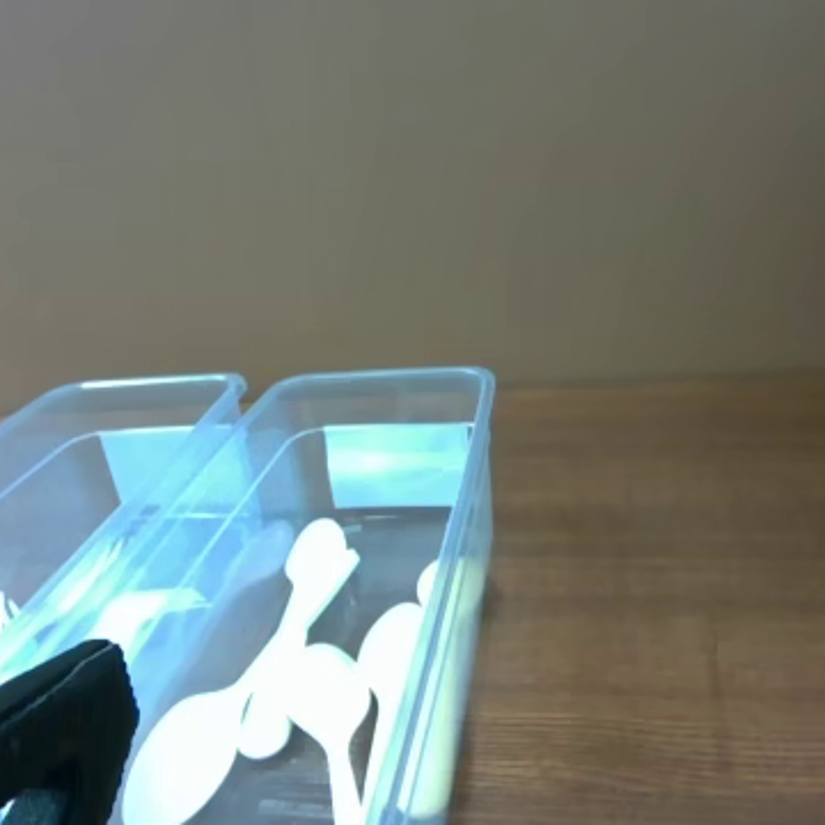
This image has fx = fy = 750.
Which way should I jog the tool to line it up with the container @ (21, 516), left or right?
left
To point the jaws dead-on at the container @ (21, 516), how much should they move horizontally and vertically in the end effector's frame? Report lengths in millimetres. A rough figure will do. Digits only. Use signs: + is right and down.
-266, 156
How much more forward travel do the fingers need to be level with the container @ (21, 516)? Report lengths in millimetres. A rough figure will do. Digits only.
279
